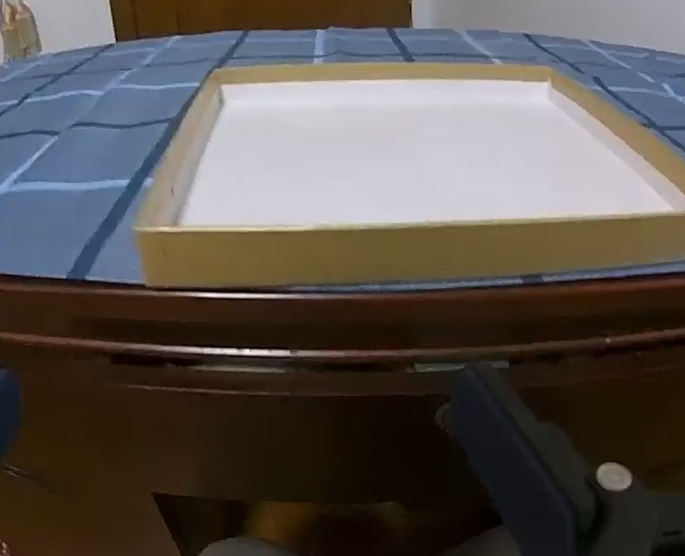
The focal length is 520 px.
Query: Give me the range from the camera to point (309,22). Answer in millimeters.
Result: 1412 millimeters
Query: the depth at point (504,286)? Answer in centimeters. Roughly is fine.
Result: 22 centimeters
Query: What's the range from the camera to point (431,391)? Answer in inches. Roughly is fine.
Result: 10 inches
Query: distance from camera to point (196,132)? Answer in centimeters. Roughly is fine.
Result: 31 centimeters
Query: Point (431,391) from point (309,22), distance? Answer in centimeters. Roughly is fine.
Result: 141 centimeters
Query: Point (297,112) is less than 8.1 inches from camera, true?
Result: Nope
